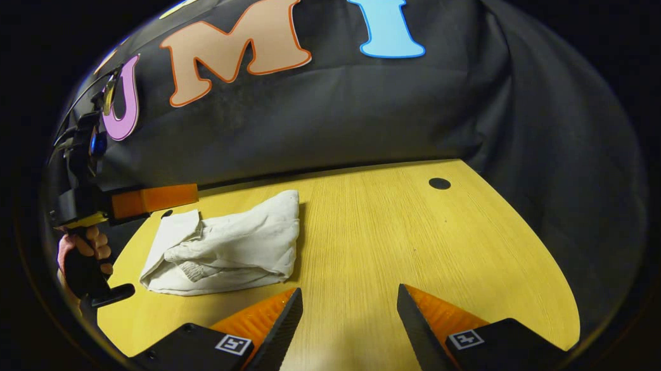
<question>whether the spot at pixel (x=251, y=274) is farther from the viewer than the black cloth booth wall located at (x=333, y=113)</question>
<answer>Nope</answer>
